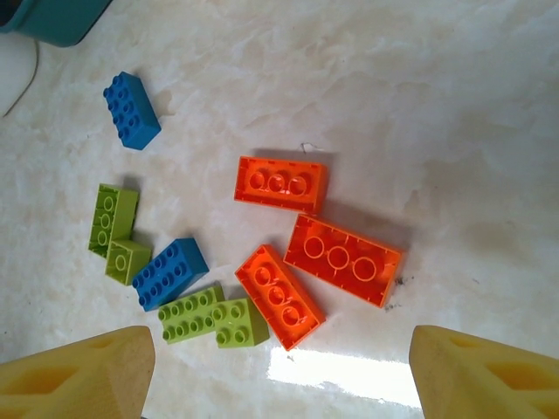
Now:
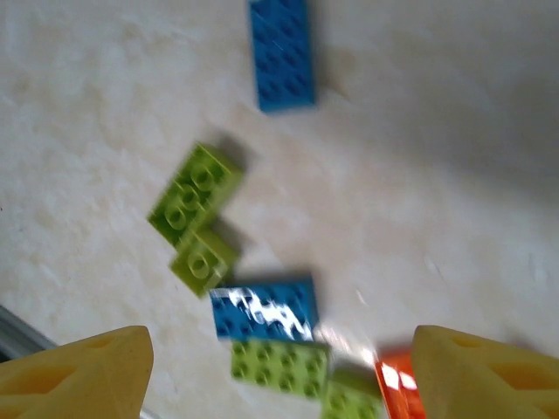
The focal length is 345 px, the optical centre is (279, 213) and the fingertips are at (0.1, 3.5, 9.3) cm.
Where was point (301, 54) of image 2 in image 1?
[133, 103]
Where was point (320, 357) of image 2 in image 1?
[210, 290]
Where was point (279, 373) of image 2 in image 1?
[189, 319]
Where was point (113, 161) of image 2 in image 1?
[77, 231]
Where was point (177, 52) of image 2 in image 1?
[92, 145]
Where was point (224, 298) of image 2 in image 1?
[138, 276]
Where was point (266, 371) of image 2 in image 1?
[182, 322]
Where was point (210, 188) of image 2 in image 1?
[112, 207]
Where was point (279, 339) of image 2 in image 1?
[177, 288]
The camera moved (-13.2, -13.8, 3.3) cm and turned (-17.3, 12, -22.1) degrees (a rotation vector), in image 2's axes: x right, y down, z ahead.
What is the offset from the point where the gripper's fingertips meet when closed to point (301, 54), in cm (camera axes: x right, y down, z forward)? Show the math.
Same point in image 1: (133, 103)
Lens distortion: small
Corrected for the turn = (133, 103) rotated by (17.3, -12, 22.1) degrees = (95, -134)
Disparity in x = 95 − 301 = -206 px
Pixels from centre = 95 − 279 = -184 px
Depth = (focal length × move right − pixels from centre × move ahead) ÷ disparity = (345 × (-13.2) − (-184) × 3.3) ÷ (-206) = (-4554 − (-607.2)) ÷ (-206) = -3946.8 ÷ (-206) = 19.2 cm
Right of the camera = (x − centre x) × depth ÷ focal length = (301 − 279) × 19.2 ÷ 345 = 1.2 cm
Down from the camera = (y − centre y) × depth ÷ focal length = (54 − 213) × 19.2 ÷ 345 = -8.8 cm
From the fingertips = (right, down, depth) − fingertips = (1.2, -8.8, 19.2) − (0.1, 3.5, 9.3) = (1.1, -12.3, 9.9) cm
If I closed now, would that point be between the fingertips? no
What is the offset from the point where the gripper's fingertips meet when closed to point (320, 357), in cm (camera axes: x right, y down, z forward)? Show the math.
Same point in image 1: (210, 290)
Lens distortion: small
Corrected for the turn = (210, 290) rotated by (17.3, -12, 22.1) degrees = (127, 140)
Disparity in y = 140 − 357 = -217 px
Pixels from centre = 140 − 213 = -73 px
Depth = (focal length × move down − pixels from centre × move ahead) ÷ disparity = (345 × (-13.8) − (-73) × 3.3) ÷ (-217) = (-4761 − (-240.9)) ÷ (-217) = -4520.1 ÷ (-217) = 20.8 cm
Right of the camera = (x − centre x) × depth ÷ focal length = (320 − 279) × 20.8 ÷ 345 = 2.5 cm
Down from the camera = (y − centre y) × depth ÷ focal length = (357 − 213) × 20.8 ÷ 345 = 8.7 cm
From the fingertips = (right, down, depth) − fingertips = (2.5, 8.7, 20.8) − (0.1, 3.5, 9.3) = (2.4, 5.2, 11.5) cm
If I closed now, would that point be between the fingertips? no
